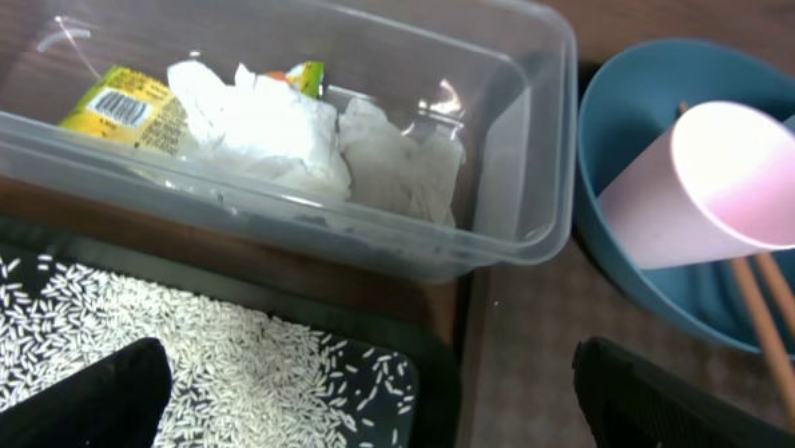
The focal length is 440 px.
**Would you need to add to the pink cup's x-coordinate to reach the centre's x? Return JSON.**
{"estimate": "no"}

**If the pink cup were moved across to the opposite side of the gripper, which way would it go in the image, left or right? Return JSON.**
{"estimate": "left"}

